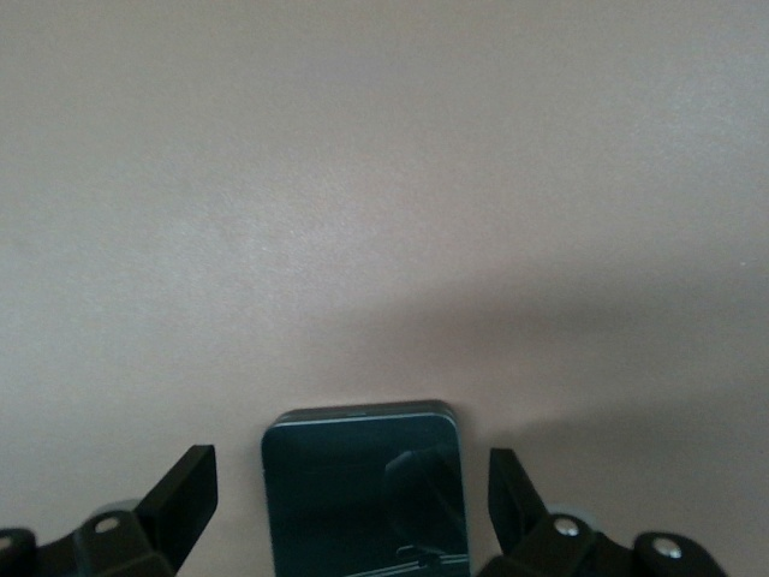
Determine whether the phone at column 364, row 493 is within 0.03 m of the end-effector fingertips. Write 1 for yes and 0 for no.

1

